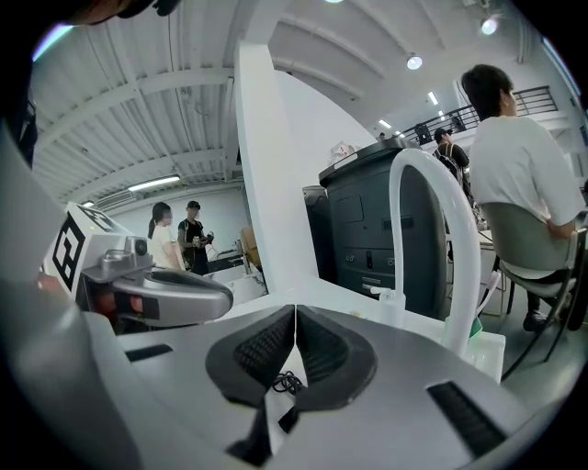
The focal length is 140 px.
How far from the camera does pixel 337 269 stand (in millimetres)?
817

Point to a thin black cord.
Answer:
(284,380)

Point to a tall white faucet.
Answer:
[462,257]

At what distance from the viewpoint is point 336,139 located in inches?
81.11

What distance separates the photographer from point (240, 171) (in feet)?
10.228

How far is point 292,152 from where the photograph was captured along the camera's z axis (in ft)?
2.129

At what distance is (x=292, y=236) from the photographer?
2.119 feet

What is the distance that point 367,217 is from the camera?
23.03 inches

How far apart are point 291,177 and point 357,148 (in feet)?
7.085

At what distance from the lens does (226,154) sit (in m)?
2.306

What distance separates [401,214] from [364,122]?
6.714m

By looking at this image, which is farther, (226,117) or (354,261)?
(226,117)

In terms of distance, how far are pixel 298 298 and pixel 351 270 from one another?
0.350 metres

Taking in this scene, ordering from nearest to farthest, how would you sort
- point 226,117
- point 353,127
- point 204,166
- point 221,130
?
point 226,117, point 221,130, point 353,127, point 204,166

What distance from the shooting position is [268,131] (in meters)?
0.591

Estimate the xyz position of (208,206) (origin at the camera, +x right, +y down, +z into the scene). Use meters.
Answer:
(-2.285, -0.738, 3.172)

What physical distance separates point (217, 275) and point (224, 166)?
2659mm

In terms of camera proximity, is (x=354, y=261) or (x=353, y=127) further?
(x=353, y=127)

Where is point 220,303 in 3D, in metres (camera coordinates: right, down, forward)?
(-0.070, 0.062, 0.109)
